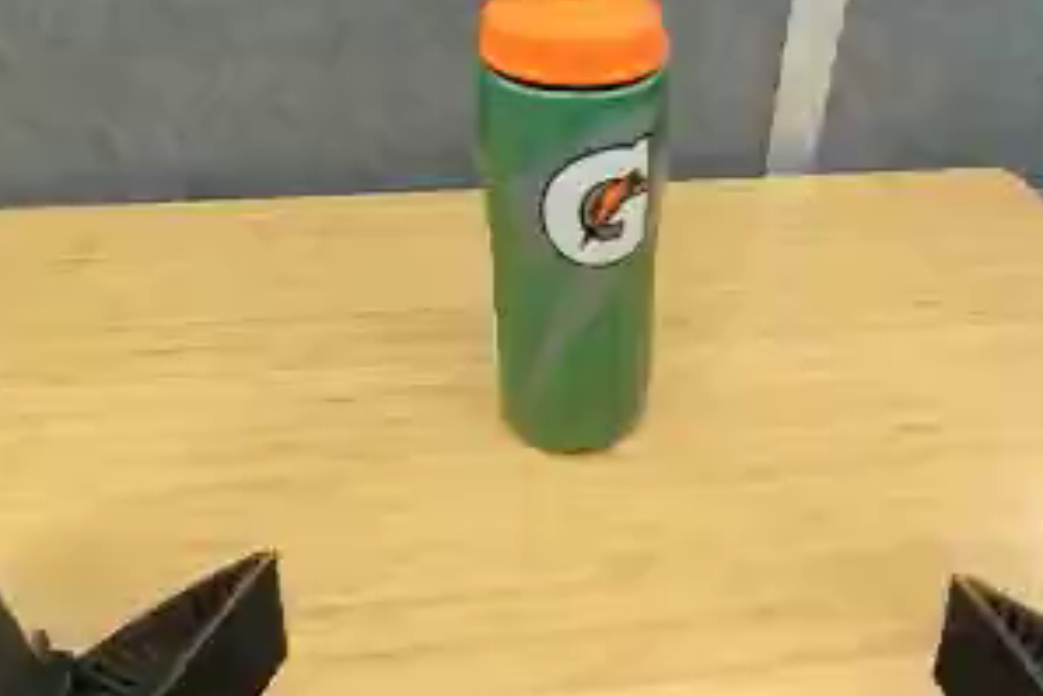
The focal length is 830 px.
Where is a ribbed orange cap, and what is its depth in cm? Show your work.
Pixel: (572, 29)
Edge pixels: (484, 17), (659, 17)
Size in pixels = 659 - 484 = 175 px
Real size ≈ 6.3 cm
Distance from the camera = focal length × real size / size in pixels = 830 × 6.3 / 175 = 29.9 cm
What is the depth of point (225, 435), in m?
0.422
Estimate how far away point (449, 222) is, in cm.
58.9
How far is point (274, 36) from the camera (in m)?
0.556
